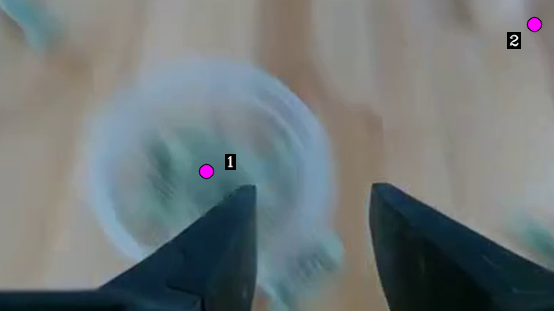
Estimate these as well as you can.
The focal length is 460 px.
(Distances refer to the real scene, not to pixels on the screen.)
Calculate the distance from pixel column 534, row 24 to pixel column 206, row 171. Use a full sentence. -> distance from pixel column 534, row 24 to pixel column 206, row 171 is roughly 29.6cm
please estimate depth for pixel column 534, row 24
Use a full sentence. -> Pixel column 534, row 24 sits 36.2cm from the camera.
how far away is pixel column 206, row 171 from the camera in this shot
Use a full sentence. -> The estimated depth of pixel column 206, row 171 from the camera is 23.6cm.
